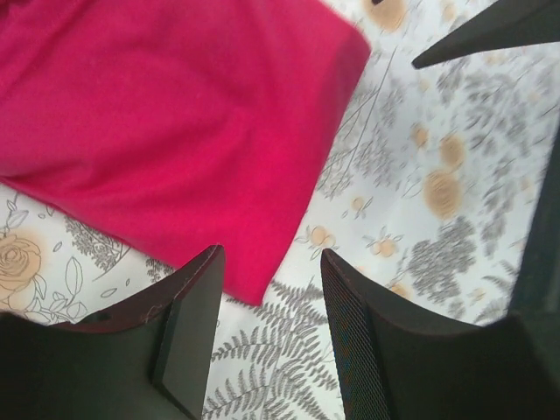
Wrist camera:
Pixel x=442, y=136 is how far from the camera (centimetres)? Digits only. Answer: 30
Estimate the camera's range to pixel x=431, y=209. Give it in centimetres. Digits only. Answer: 29
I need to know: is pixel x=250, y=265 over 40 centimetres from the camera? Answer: no
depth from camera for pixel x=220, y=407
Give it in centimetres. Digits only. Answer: 21
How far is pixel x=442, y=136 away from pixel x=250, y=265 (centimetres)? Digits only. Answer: 21
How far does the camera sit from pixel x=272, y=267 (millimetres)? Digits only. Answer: 224
